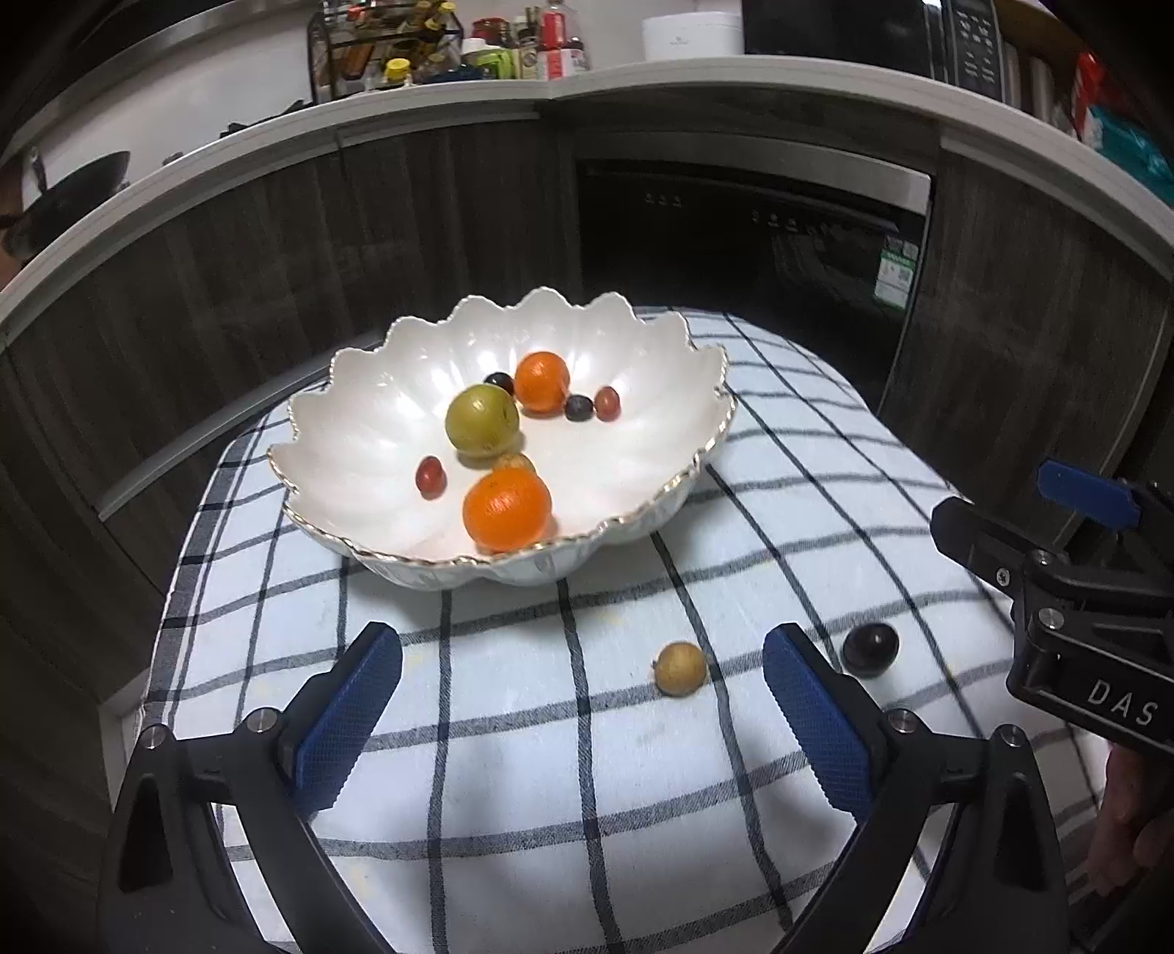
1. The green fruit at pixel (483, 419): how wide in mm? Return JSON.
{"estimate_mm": 47}
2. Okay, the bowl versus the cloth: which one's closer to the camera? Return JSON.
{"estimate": "cloth"}
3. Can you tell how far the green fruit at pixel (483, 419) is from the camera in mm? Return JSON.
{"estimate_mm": 270}
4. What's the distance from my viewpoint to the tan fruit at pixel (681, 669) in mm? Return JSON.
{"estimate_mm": 174}
